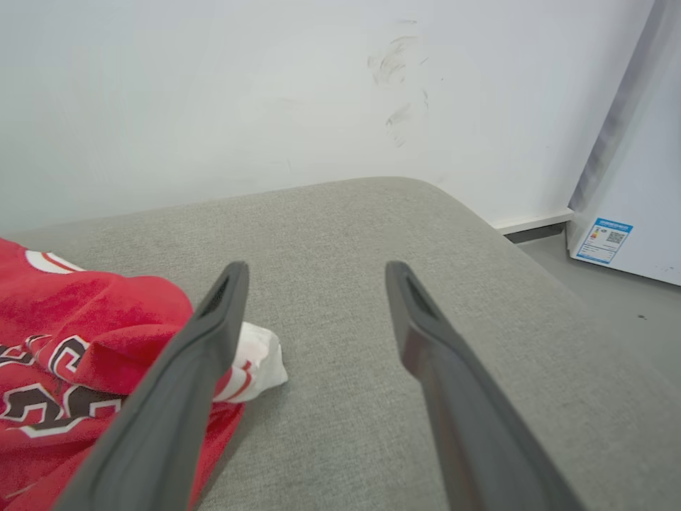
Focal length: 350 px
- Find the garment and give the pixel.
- <3, 313>
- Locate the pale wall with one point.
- <145, 93>
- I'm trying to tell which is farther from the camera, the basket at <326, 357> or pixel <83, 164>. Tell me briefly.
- I can't spot any basket.
